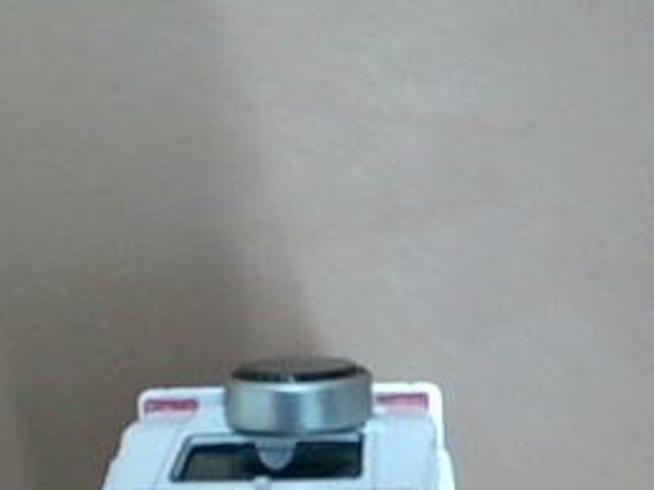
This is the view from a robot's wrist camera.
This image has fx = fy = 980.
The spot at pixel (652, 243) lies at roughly 0.25 m from the camera.
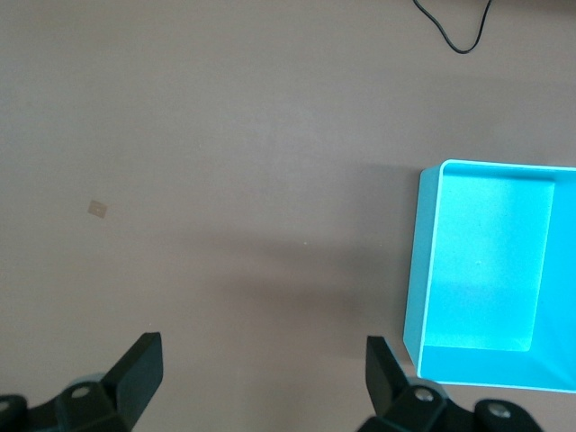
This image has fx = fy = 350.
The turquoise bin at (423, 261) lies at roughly 0.52 m from the camera.
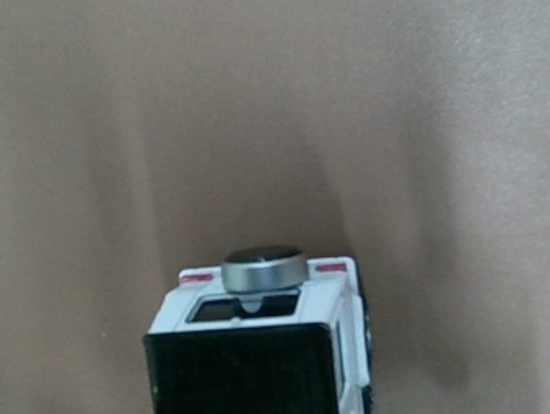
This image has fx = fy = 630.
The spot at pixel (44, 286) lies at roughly 0.20 m from the camera.
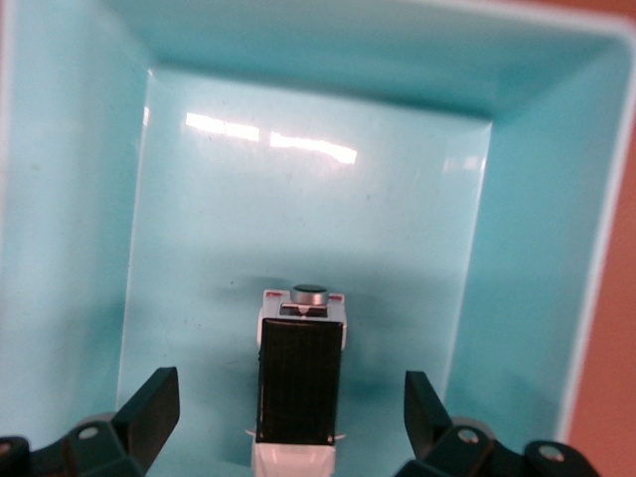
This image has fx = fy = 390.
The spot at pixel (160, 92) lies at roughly 0.24 m from the camera.
